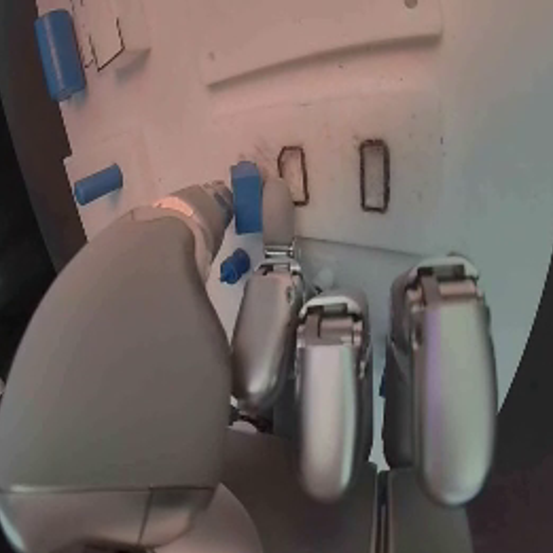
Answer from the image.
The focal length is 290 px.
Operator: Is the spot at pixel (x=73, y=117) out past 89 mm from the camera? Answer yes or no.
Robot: yes
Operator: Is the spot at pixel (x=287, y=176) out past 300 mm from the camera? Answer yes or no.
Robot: no
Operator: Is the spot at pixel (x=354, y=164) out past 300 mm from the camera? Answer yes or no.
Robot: no
